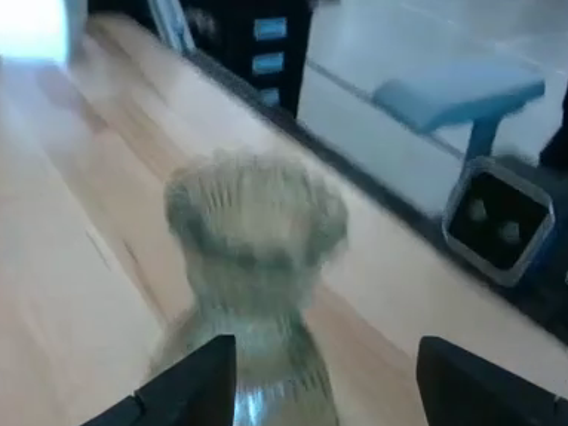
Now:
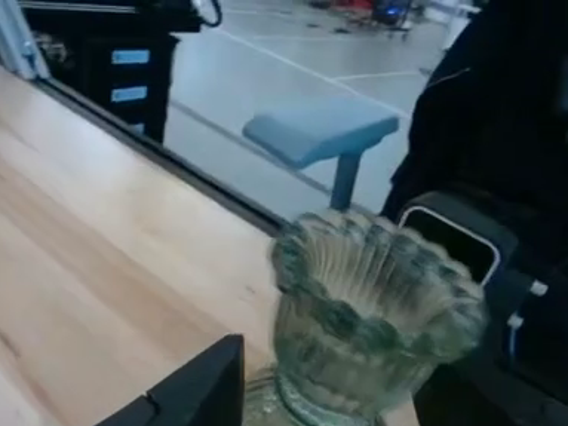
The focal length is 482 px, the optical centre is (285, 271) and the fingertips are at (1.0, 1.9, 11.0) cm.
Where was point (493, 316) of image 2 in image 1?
[537, 274]
